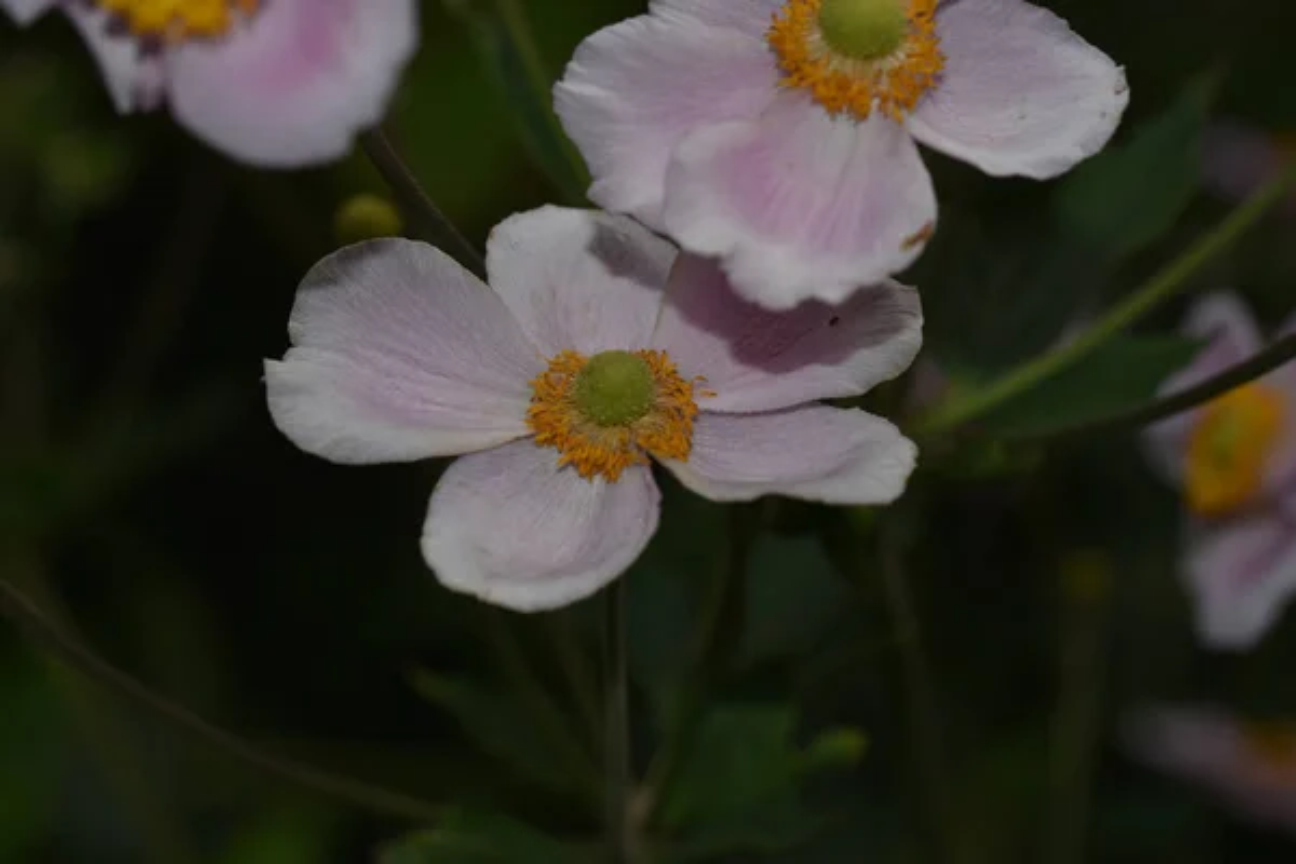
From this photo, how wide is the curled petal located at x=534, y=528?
2.1cm.
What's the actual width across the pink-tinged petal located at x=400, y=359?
2.0cm.
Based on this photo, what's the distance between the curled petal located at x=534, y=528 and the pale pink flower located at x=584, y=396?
1.3cm.
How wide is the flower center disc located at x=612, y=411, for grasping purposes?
1.5cm.
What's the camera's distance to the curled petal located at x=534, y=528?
26.5cm.
